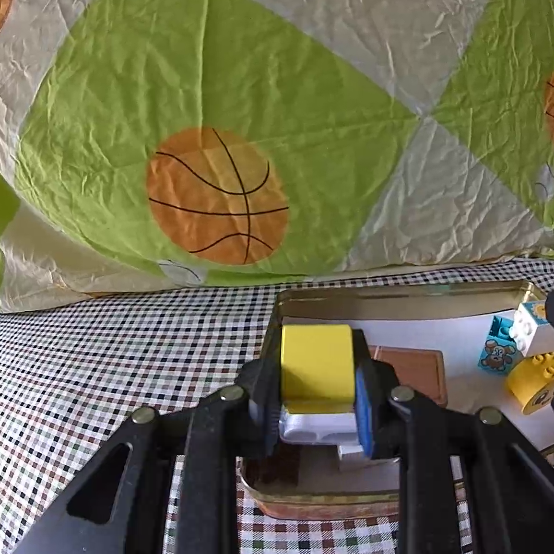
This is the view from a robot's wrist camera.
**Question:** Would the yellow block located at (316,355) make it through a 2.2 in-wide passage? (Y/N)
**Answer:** Y

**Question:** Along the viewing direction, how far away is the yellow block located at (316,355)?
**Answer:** 4 in

